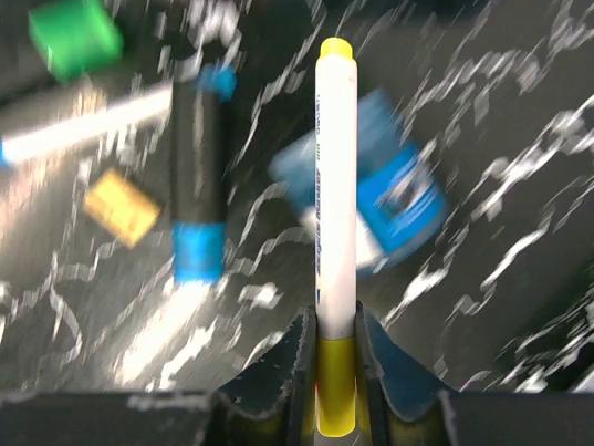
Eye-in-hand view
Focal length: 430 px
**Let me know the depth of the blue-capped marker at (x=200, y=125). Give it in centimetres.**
about 21.6cm

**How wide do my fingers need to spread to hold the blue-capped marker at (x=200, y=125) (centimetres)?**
about 2.6cm

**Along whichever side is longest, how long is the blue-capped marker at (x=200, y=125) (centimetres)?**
about 11.4cm

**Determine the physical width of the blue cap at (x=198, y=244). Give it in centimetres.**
about 2.6cm

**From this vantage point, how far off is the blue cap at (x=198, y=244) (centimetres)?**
about 23.1cm

